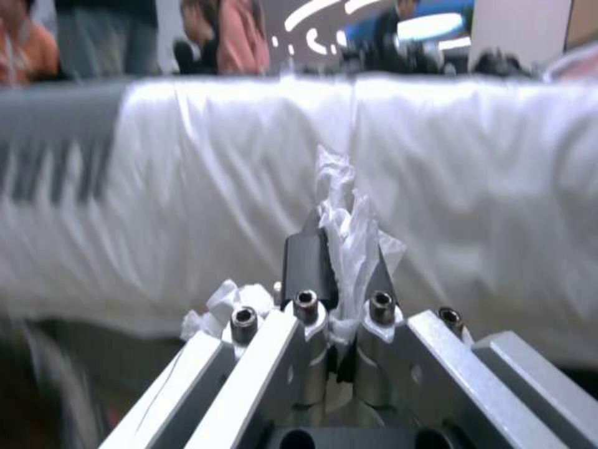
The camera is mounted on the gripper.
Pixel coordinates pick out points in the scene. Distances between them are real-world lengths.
Going straight from the point at column 144, row 40 to the point at column 271, row 250 covers 115.2 centimetres.
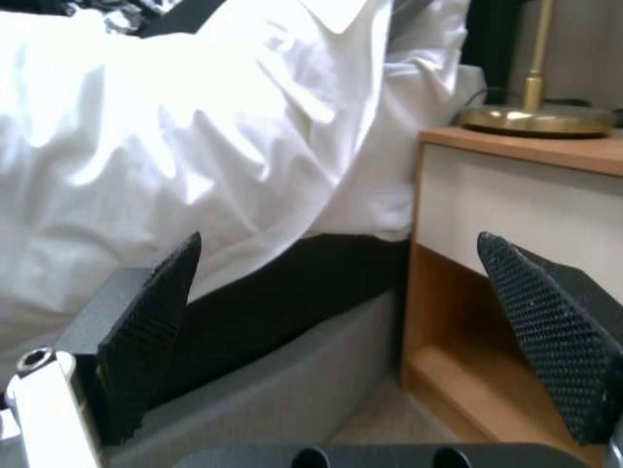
Going straight from the point at column 34, row 284 to the point at column 277, row 379 covers 37.0 centimetres.
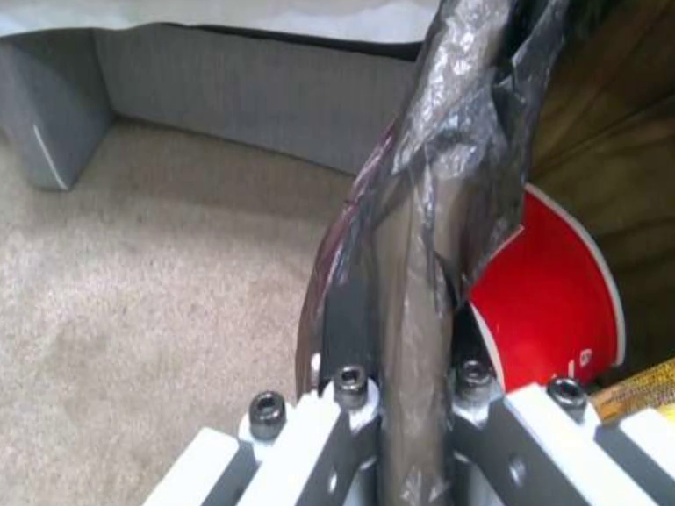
Going straight from the point at column 298, row 206 to the point at column 390, row 53 covers 20.6 centimetres.
